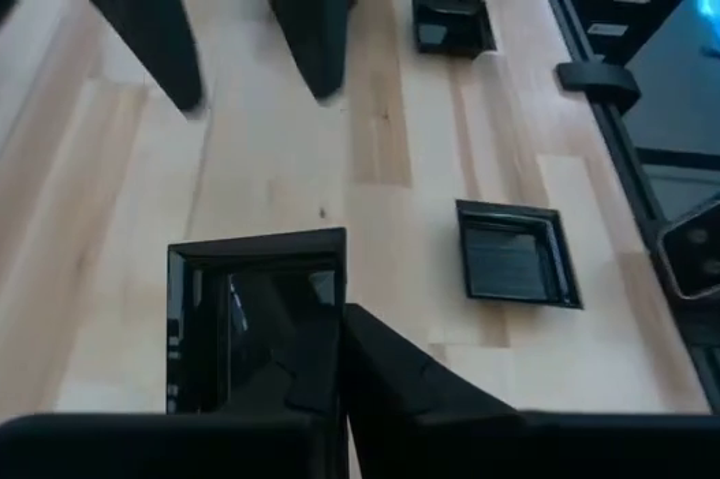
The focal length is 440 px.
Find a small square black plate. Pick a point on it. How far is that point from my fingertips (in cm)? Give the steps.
Where the fingertips would meet: pixel (340, 327), depth ≈ 11.0 cm
Small square black plate: pixel (513, 240), depth ≈ 25.8 cm
Forward = object depth - fingertip depth = 25.8 - 11.0 = 14.8 cm
Right of the fingertips ≈ 11.5 cm
Down from the fingertips ≈ -2.5 cm
Total distance = √(forward² + right² + down²) = √(14.8² + 11.5² + (-2.5)²) = 18.9 cm
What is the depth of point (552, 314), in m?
0.242
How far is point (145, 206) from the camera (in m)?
0.257
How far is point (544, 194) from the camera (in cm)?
28.2
